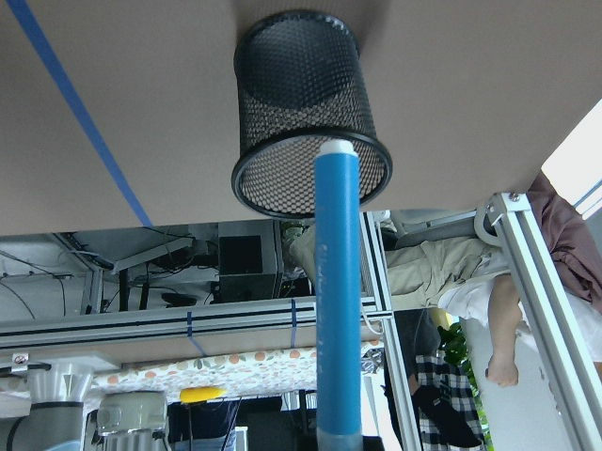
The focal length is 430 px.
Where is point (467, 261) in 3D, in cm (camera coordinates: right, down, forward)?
(60.5, 13.7, 157.6)

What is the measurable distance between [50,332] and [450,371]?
1.703m

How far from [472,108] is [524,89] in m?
0.039

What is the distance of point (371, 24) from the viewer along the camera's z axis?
0.270 metres

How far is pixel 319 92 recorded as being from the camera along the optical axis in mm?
231

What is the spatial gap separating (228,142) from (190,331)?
762 mm

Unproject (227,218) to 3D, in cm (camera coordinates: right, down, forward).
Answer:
(-8.0, -0.6, 47.1)

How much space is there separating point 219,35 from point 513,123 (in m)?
0.257

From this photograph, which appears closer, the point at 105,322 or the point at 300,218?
the point at 300,218

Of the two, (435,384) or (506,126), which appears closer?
(506,126)

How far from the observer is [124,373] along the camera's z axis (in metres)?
1.218

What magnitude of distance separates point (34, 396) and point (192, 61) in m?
1.099

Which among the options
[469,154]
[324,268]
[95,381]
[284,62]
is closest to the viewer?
[324,268]

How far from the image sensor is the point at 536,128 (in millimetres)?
382

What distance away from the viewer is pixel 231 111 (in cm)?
32.8

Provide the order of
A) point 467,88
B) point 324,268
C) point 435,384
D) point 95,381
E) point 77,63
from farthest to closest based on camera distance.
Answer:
point 435,384, point 95,381, point 467,88, point 77,63, point 324,268

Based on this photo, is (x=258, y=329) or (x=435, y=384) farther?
(x=435, y=384)

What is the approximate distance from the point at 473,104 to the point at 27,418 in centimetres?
120.0

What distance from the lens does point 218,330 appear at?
1.024m

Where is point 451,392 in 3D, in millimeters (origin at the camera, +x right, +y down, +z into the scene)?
(689, 775, 1992)

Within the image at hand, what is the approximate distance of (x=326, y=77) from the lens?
23.8 cm

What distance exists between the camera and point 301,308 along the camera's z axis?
105.3 centimetres

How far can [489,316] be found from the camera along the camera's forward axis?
156.8 centimetres
